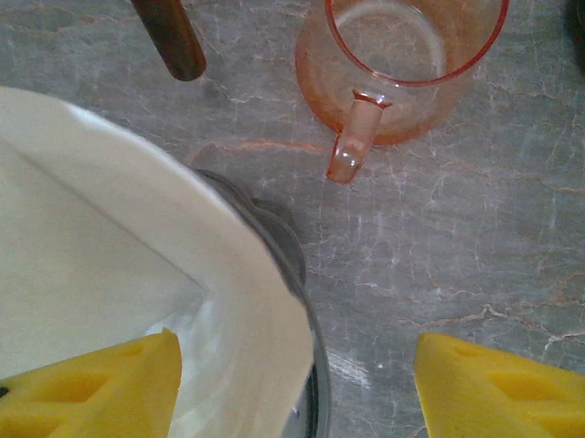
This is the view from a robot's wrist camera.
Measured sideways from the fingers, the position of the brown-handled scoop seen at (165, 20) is 62 mm left.
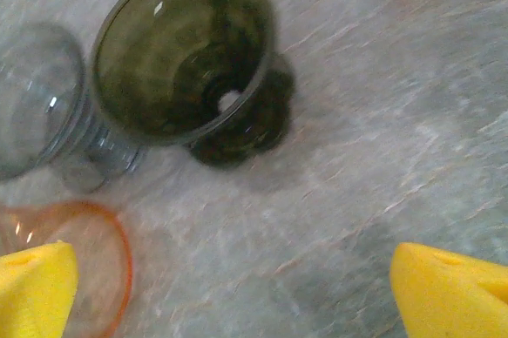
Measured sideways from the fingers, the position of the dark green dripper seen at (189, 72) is 29 mm left.
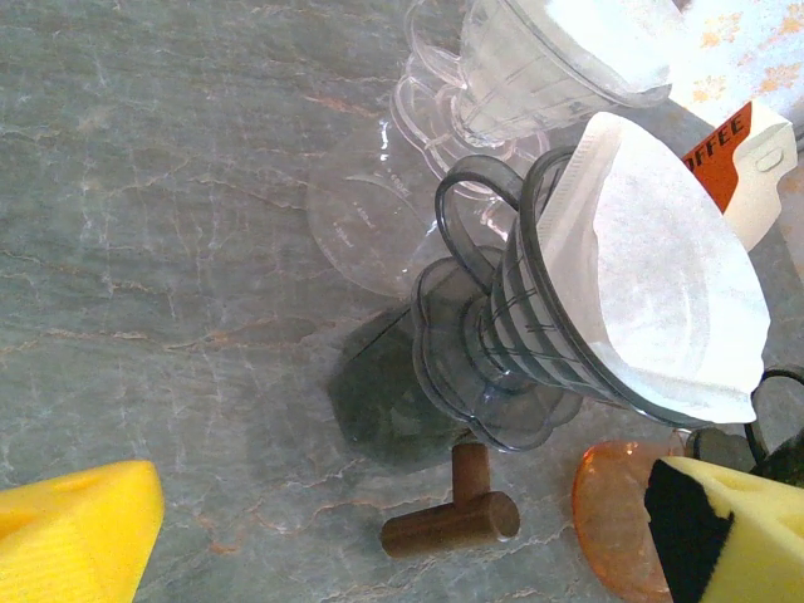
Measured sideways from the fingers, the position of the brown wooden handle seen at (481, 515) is 32 mm right.
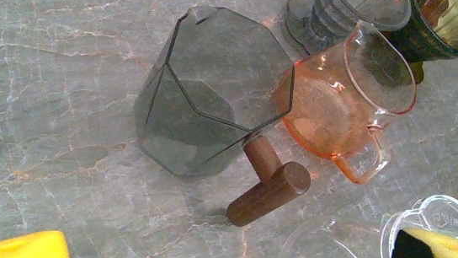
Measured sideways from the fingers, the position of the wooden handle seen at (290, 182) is 33 mm right.
